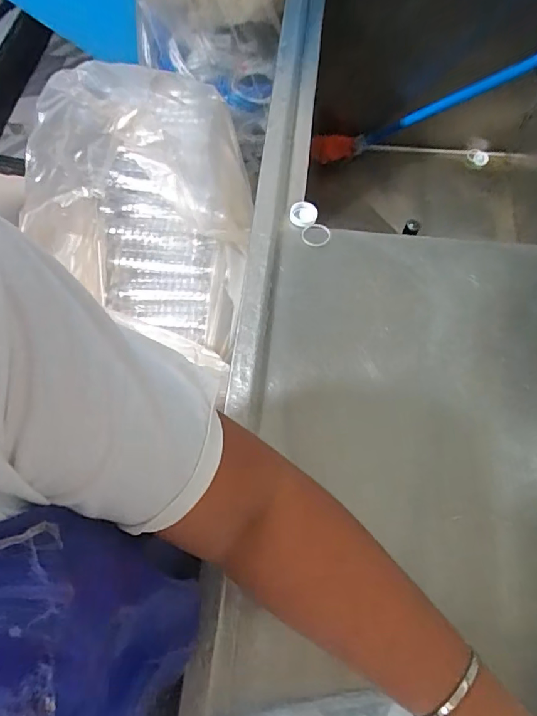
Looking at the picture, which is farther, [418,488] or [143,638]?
[418,488]

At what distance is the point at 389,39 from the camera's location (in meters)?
0.987

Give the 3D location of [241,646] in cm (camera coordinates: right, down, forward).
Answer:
(-2.2, 24.3, 40.8)

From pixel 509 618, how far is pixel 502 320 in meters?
0.284

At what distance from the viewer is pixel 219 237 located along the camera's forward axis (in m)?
0.811

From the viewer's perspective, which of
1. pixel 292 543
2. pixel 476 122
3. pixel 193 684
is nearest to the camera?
pixel 292 543

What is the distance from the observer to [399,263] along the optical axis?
518 millimetres

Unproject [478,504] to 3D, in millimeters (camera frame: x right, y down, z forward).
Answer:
(199, 138, 455)

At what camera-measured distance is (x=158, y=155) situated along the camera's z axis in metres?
0.743

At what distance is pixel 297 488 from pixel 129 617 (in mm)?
112

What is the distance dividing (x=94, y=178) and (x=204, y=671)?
2.387ft

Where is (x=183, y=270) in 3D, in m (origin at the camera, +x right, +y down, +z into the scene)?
(-0.174, -0.179, 0.977)

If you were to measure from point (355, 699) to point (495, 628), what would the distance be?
0.497 feet

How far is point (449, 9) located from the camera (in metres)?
0.924

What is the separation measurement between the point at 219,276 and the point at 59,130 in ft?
1.196

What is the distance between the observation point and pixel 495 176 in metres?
1.092

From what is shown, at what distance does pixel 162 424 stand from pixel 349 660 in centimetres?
19.0

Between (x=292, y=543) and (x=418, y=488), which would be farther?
(x=418, y=488)

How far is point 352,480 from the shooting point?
0.471 m

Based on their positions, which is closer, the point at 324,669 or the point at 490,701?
the point at 490,701

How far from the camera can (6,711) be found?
0.164 metres

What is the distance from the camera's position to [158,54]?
1014mm

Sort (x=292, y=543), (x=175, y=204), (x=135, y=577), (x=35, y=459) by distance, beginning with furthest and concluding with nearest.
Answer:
(x=175, y=204) → (x=292, y=543) → (x=135, y=577) → (x=35, y=459)
